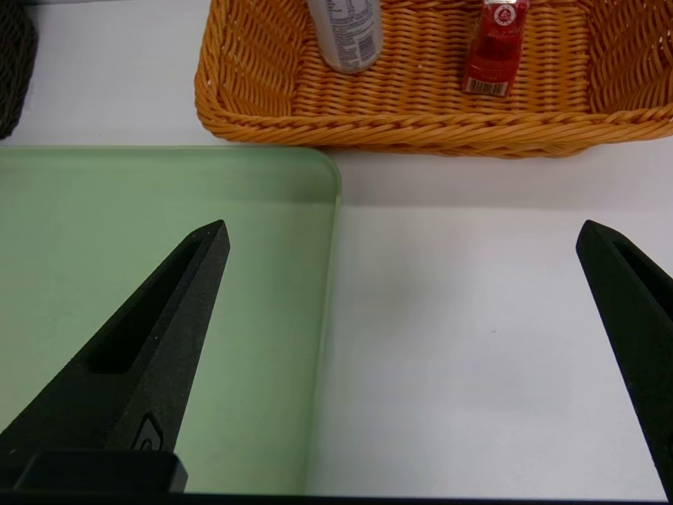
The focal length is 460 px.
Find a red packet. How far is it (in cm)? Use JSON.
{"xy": [496, 44], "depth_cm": 27.8}
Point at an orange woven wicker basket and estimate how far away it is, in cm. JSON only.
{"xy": [612, 86], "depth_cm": 30.2}
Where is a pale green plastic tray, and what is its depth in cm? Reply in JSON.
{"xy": [48, 225], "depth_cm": 37.6}
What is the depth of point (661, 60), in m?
0.261
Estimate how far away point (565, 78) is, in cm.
33.4
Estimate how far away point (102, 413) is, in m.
0.065
